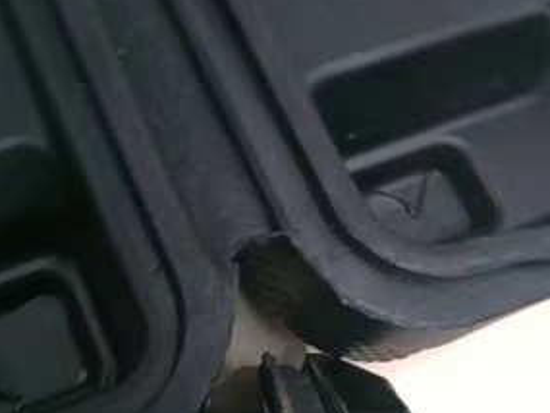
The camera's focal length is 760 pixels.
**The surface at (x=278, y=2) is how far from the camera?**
92 millimetres

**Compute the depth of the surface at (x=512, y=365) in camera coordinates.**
109 millimetres

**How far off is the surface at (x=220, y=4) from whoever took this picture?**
88 millimetres

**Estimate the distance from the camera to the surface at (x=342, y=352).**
99 millimetres

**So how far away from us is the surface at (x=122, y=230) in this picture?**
75 millimetres

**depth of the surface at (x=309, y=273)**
79 millimetres

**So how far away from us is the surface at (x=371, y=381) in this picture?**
83 millimetres

